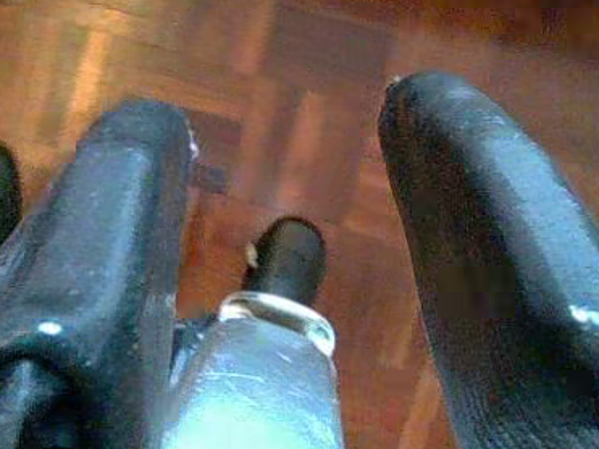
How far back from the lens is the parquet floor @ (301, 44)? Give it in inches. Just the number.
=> 25.5
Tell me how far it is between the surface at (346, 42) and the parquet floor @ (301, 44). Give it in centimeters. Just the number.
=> 4.6
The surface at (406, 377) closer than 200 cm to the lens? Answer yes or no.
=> yes
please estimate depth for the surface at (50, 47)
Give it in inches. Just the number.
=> 25.2
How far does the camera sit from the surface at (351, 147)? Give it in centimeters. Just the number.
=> 66.5
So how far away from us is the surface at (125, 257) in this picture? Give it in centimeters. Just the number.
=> 6.1
